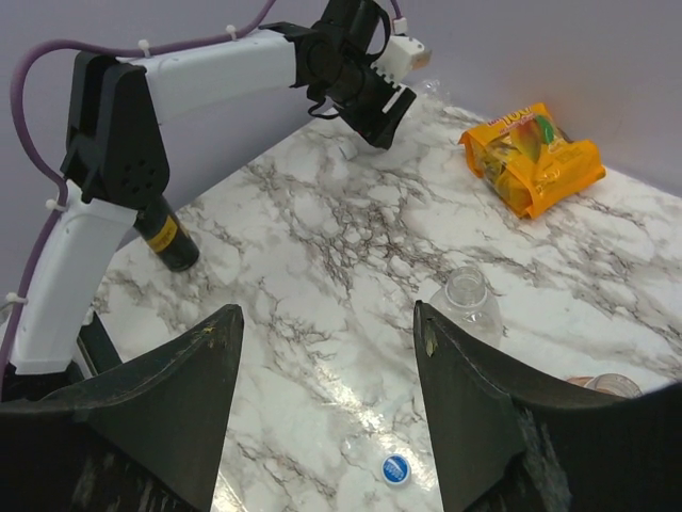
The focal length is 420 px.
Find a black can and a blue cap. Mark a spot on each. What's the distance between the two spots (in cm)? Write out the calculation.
Black can: at (164, 234), depth ≈ 57.9 cm
Blue cap: at (396, 472), depth ≈ 41.6 cm
Gap across the image ≈ 39.0 cm
Depth gap = 57.9 - 41.6 = 16.3 cm
Total distance = √(gap across the image² + depth gap²) = √(39.0² + 16.3²) = 42.3 cm
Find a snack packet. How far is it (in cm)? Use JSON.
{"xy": [534, 165], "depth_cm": 56.9}
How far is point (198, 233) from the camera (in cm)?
69.6
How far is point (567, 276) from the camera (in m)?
0.52
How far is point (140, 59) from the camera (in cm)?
37.2
